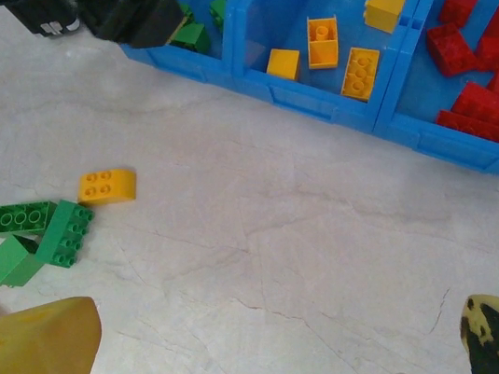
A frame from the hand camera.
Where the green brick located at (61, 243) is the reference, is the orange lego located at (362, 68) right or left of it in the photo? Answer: right
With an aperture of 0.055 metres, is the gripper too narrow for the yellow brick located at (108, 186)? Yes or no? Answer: no
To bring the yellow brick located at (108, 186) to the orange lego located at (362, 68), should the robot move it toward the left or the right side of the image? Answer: right
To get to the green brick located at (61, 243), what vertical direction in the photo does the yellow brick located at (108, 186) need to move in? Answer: down
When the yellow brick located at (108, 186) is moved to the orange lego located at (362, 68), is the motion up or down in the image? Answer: up
